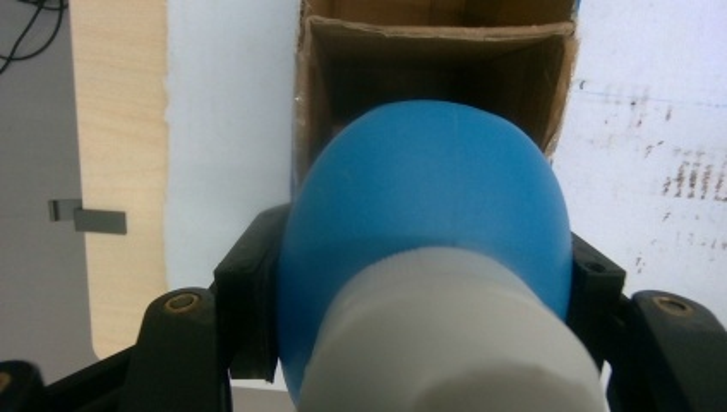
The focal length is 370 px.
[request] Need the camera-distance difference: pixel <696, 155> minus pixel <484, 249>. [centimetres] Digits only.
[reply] 24.0
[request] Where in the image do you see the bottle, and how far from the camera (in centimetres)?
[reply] <424, 249>, 6.7 cm
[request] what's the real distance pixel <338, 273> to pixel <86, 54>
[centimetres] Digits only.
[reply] 35.0
